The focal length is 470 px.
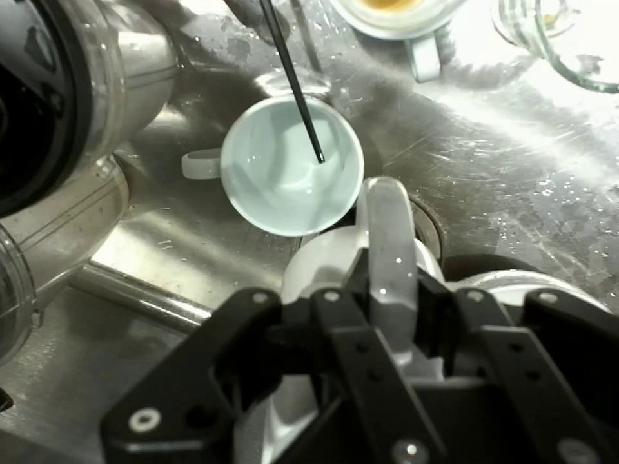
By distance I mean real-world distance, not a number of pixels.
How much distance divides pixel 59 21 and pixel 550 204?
1.109 feet

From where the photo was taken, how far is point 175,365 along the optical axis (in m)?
0.10

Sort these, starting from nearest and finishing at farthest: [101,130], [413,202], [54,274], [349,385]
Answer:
[349,385], [101,130], [54,274], [413,202]

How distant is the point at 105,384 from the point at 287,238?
0.557 ft

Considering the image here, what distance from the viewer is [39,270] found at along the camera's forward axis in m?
0.22

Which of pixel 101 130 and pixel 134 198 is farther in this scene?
pixel 134 198

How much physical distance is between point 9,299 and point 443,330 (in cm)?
18.0

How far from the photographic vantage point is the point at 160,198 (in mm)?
372

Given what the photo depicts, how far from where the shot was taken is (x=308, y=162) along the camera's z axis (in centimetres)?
34.1

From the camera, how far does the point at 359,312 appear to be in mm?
117

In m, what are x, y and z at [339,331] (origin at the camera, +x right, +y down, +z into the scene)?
(0.006, 0.021, 0.102)

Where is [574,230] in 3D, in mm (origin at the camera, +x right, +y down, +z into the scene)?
(201, -1, 366)

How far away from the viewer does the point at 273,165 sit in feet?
1.13

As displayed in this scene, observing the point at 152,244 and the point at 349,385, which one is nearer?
the point at 349,385

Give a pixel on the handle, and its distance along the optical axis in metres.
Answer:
[393, 245], 0.149 metres

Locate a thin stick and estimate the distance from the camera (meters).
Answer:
[293,77], 0.264 meters

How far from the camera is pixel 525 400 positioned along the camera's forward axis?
80mm

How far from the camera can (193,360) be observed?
98 mm

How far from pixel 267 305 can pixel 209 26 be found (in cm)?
26.6

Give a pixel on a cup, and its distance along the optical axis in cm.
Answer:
(260,193), 32.5 cm
